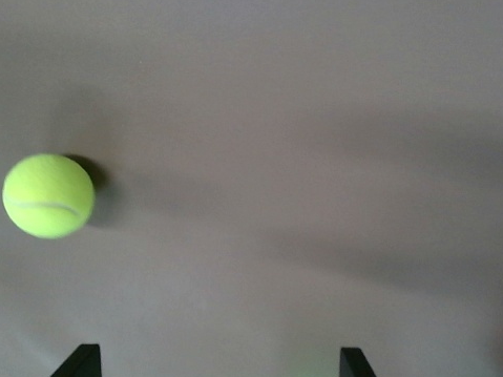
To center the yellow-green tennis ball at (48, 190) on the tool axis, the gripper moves 11.2 centimetres to the left and 6.0 centimetres up.
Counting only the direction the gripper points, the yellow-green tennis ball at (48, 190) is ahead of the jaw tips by 9.2 centimetres.
